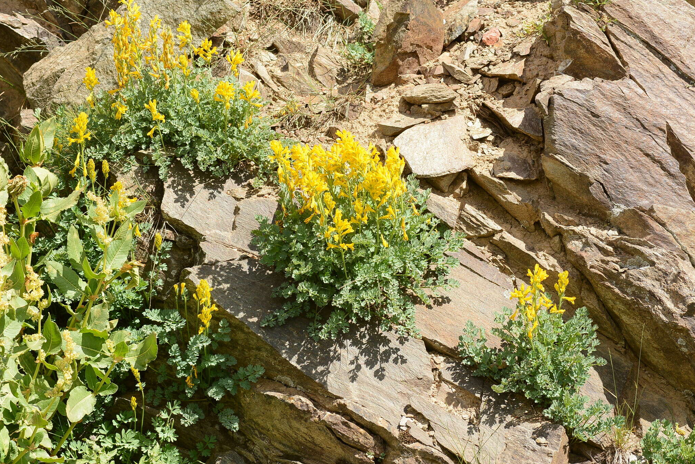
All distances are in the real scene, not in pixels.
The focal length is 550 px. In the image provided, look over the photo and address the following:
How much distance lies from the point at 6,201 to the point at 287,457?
8.50ft

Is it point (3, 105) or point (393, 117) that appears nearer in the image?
point (393, 117)

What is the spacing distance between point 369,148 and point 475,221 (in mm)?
1437

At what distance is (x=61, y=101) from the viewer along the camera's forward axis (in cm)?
557

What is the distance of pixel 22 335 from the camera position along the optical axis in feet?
11.9

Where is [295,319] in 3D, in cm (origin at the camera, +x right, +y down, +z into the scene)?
(-39, 65, 408)

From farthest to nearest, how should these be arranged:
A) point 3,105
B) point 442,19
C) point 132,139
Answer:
1. point 3,105
2. point 442,19
3. point 132,139

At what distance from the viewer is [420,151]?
495 centimetres

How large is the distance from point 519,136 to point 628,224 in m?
1.23

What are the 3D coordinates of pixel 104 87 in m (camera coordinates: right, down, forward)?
(-2.47, -1.47, 5.57)

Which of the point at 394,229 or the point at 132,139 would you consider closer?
the point at 394,229

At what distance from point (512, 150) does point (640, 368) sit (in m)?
2.07

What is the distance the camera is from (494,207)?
16.0 feet

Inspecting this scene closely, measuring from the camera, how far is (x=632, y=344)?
4.30 metres

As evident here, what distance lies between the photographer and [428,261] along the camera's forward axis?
4325 millimetres

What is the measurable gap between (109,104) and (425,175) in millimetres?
2911

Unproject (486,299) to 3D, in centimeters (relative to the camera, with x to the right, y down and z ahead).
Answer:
(111, 54, 441)

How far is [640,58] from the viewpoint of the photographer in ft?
16.5

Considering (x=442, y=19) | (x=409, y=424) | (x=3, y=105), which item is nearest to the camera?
(x=409, y=424)

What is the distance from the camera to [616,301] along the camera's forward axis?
13.9ft

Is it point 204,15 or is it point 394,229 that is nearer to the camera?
point 394,229

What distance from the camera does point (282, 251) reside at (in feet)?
13.3

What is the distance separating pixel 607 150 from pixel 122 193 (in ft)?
12.5
